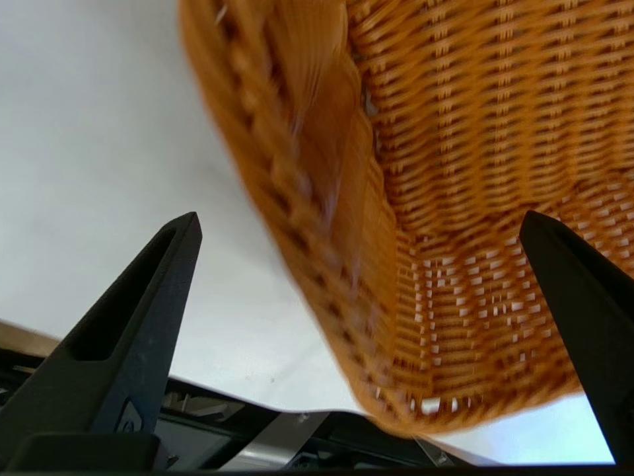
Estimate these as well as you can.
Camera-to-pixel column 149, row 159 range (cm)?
17.9 cm.
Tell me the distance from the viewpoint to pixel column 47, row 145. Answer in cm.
16.9 cm.
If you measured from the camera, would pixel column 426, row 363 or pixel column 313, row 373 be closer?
Pixel column 426, row 363.
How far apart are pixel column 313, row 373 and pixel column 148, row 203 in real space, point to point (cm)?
15.6 cm.
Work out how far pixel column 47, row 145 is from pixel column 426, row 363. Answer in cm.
17.4 cm.
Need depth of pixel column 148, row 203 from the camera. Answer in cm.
19.0 cm.
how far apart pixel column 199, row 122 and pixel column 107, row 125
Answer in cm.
3.4 cm.
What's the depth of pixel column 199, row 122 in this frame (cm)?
17.2 cm.
